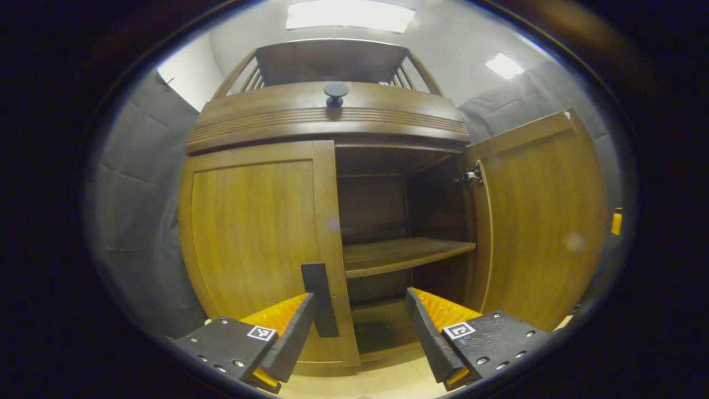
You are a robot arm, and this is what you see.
Input: Need to know how much deeper point (293, 308) is than point (287, 329). Write numbers in words.
Output: twenty-three millimetres
Input: Please give distance of point (293, 308) from point (287, 329). Write numbers in words.
Output: twenty-three millimetres
